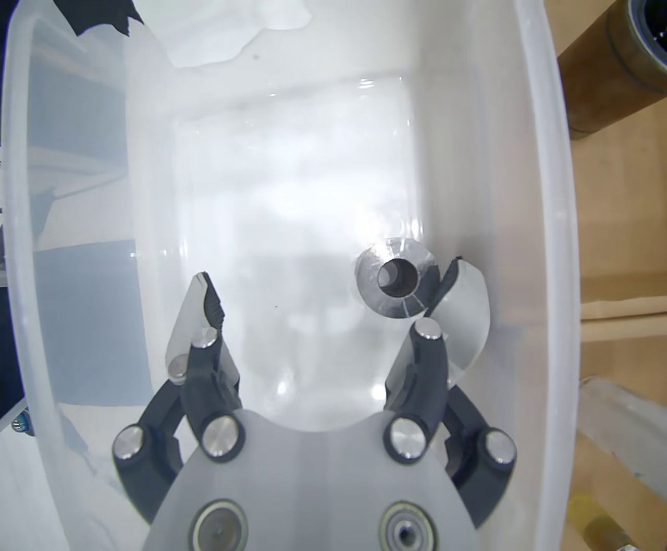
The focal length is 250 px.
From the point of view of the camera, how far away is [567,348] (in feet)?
0.216

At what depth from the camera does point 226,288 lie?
0.179 metres

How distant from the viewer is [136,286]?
0.188 meters

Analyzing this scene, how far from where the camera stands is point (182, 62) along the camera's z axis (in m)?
0.176

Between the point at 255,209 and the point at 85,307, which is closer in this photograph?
the point at 255,209

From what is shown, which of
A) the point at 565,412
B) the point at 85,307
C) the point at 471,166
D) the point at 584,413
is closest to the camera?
the point at 565,412

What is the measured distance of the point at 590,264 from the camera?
145 mm

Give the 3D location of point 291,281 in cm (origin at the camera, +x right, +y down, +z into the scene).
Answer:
(-2.3, 1.1, 17.3)

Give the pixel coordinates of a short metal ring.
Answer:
(395,284)

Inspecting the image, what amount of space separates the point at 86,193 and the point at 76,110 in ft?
0.224

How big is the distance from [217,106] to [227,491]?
212mm

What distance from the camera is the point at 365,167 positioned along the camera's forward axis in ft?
0.536

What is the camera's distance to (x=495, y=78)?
0.082 metres

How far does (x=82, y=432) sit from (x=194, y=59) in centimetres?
33.2

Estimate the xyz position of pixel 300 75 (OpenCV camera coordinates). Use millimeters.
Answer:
(-16, -125, 159)

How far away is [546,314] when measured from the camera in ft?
0.225

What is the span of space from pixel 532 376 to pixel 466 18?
0.456ft

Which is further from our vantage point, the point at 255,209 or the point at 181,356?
the point at 255,209
